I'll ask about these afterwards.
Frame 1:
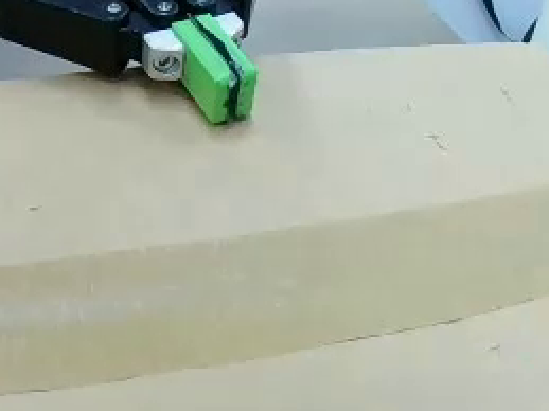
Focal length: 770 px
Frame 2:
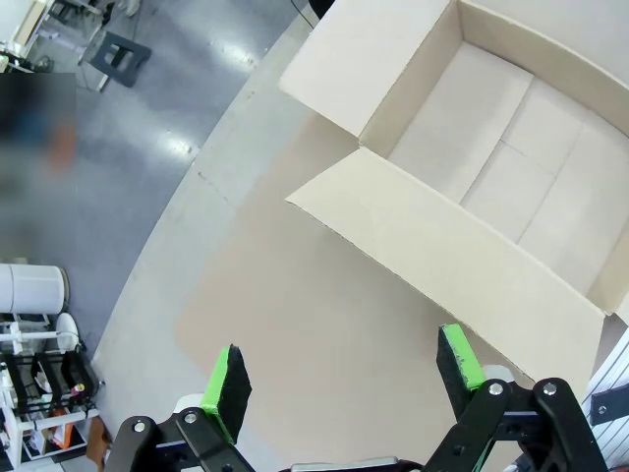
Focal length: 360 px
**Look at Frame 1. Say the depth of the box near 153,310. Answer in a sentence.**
It's about 194 mm away.

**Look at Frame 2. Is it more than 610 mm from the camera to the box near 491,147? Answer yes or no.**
no

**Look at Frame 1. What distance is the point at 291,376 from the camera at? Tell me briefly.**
Estimated at 179 mm.

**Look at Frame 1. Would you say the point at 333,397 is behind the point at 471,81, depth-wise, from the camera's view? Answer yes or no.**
no

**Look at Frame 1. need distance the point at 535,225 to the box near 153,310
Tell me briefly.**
125 mm or so.

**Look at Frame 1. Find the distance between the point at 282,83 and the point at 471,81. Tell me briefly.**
~82 mm

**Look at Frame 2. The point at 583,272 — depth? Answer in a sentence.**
It's about 367 mm away.

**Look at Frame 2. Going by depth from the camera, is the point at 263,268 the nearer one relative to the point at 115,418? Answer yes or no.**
yes

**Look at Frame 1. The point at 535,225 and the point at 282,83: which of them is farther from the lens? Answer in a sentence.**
I'd go with the point at 282,83.

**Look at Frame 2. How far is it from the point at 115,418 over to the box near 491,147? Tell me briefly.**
~2569 mm

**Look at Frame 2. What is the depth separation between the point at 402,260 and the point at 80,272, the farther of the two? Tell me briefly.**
Estimated 1938 mm.

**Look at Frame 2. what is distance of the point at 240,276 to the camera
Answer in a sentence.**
It's roughly 583 mm from the lens.

